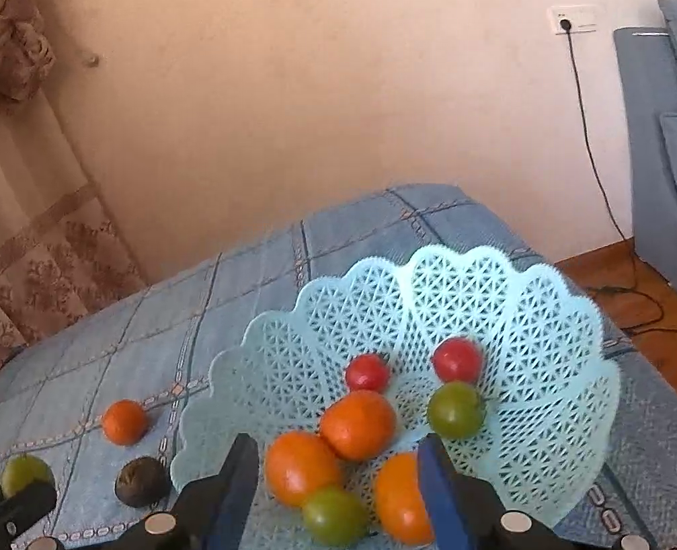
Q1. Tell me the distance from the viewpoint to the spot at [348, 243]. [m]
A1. I'd say 0.439 meters.

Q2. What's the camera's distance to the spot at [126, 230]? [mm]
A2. 1179 millimeters or so.

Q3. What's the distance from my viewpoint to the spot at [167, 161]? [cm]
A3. It's about 110.2 centimeters away.

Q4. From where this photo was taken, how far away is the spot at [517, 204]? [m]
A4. It's roughly 1.253 meters from the lens.

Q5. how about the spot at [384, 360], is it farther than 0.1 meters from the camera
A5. Yep

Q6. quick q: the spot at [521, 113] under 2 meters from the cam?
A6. Yep

